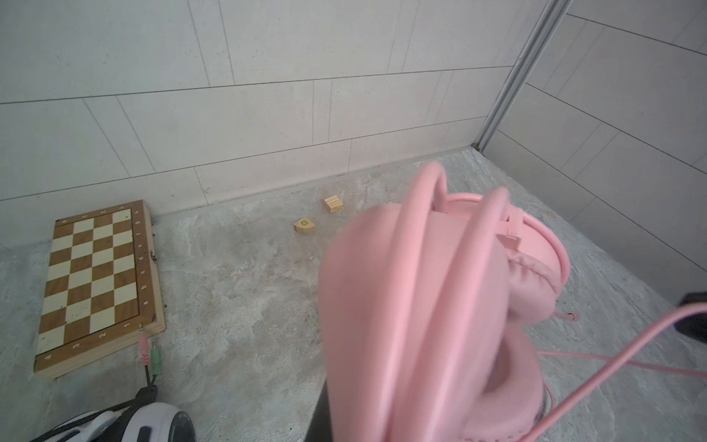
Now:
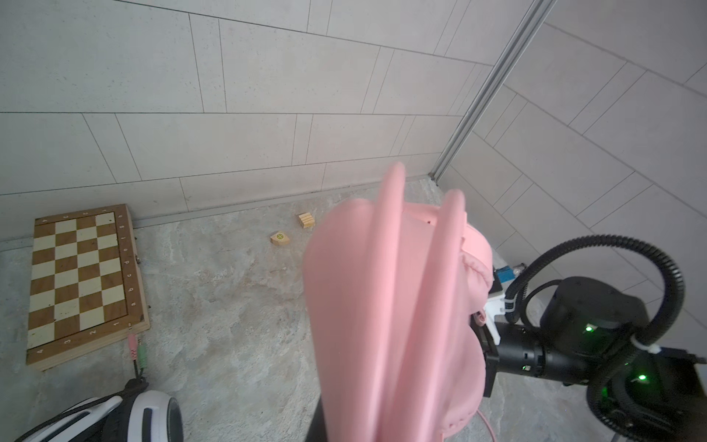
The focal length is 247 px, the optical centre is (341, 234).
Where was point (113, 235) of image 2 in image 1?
[128, 232]
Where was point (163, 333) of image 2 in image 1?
[179, 334]
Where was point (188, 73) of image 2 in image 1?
[186, 38]
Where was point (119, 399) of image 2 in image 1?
[113, 415]
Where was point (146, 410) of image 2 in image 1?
[143, 429]
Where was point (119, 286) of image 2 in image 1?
[132, 284]
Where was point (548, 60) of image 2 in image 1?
out of view
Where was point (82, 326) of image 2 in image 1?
[92, 328]
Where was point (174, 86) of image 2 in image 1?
[173, 55]
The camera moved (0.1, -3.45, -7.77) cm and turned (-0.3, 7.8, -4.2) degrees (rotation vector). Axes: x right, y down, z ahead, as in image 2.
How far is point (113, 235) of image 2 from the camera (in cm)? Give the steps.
Same point in image 1: (128, 232)
Lens distortion: small
Corrected for the turn = (128, 232) rotated by (0.3, -7.8, 4.2) degrees = (62, 211)
Shift in x = 62 - 113 = -51 px
Pixels from centre = 62 - 341 = -279 px
Depth = (focal length * move right - pixels from centre * move ahead) / shift = (247 * 0.1 - (-279) * (-7.77)) / (-51) = (24.7 - 2167.83) / (-51) = -2143.13 / (-51) = 42.0 cm
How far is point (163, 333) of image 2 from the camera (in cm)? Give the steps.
Same point in image 1: (179, 334)
Lens distortion: small, but non-square pixels can throw off triangulation
Depth by eye ≈ 39.0 cm
